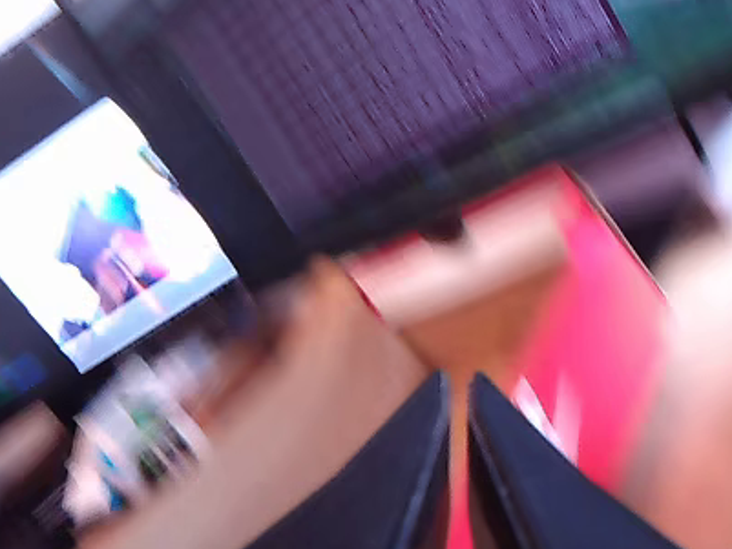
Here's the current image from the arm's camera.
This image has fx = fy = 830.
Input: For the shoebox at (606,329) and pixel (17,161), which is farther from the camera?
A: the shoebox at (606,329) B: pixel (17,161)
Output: B
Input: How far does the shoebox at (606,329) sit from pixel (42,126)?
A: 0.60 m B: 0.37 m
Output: A
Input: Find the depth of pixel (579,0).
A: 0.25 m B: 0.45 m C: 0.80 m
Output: B
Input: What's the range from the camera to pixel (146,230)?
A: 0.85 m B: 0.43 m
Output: A
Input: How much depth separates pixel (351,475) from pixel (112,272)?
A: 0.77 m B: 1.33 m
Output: A
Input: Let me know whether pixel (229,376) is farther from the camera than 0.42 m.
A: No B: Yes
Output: B
